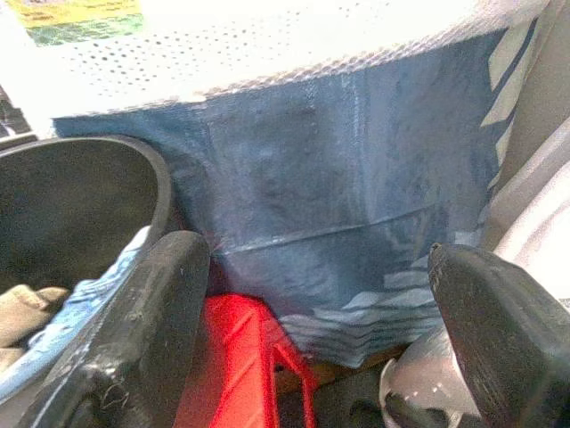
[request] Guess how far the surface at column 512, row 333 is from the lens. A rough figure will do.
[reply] Depth: 7 cm.
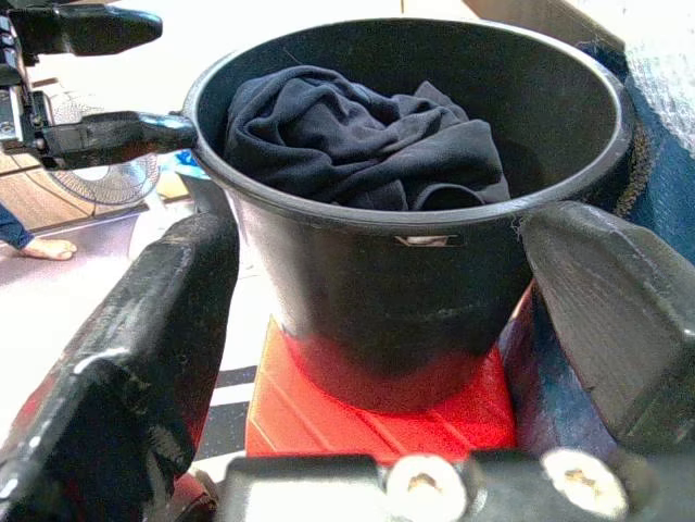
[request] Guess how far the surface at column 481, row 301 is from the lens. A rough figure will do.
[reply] Depth: 28 cm.
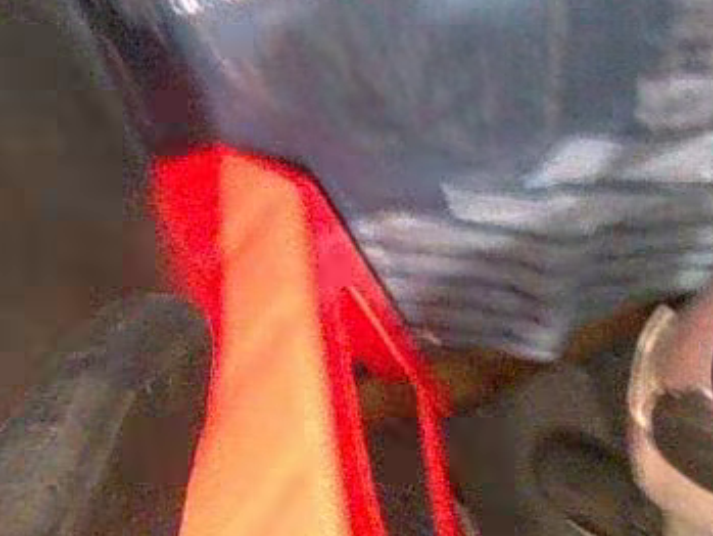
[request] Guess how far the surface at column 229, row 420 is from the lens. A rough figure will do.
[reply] Depth: 33 cm.
